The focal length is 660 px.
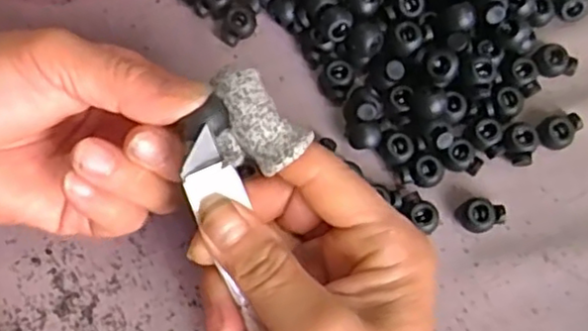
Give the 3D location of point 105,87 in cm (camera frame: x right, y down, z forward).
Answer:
(-6.4, -2.7, 22.5)

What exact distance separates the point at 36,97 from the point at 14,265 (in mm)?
103

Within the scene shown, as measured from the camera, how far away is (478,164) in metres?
0.297

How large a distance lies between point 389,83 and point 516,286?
107 mm

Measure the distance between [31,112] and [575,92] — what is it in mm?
240

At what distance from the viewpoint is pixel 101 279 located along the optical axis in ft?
0.958

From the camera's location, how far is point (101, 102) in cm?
22.8

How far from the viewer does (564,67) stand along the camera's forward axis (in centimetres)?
30.7

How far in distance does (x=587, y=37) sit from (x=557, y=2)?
0.023 meters

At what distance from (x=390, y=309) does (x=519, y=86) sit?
141 millimetres

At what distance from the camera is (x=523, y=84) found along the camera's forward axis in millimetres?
305

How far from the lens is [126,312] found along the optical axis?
28.9cm

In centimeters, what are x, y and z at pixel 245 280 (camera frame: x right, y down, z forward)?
(-1.6, 3.8, 21.7)

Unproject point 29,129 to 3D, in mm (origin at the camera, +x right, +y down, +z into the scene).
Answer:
(-94, -13, 233)

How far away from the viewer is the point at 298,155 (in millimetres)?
224

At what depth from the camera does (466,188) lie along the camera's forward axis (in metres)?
0.302

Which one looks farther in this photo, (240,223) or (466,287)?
(466,287)

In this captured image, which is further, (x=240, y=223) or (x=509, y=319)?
(x=509, y=319)

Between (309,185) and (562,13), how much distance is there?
0.169 metres

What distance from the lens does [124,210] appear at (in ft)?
0.796
